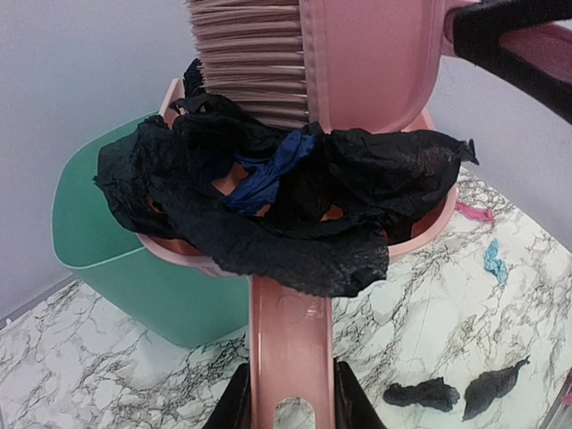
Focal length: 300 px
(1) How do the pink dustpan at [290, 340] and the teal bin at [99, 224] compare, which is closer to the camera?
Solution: the pink dustpan
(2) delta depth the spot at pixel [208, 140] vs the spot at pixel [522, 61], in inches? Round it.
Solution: 2 inches
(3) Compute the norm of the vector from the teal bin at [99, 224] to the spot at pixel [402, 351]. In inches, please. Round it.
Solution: 18 inches
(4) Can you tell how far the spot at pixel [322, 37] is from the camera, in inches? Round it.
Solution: 4 inches
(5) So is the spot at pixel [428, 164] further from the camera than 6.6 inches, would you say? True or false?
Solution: false
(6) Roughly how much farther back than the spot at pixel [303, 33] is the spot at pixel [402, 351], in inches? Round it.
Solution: 11 inches
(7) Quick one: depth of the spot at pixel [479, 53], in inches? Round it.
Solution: 3 inches
